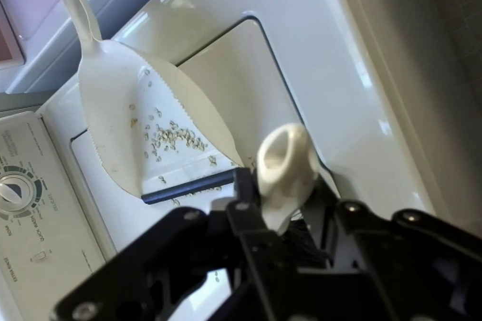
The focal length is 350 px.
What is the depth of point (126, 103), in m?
0.500
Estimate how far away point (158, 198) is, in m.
0.510
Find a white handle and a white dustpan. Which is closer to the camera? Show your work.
White handle: pixel (288, 161), depth ~ 14.6 cm
White dustpan: pixel (135, 113), depth ~ 50.5 cm
Comparison: 14.6 < 50.5
Answer: white handle
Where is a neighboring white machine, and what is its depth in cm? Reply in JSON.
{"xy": [290, 61], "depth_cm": 35.1}
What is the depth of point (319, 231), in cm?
14.4
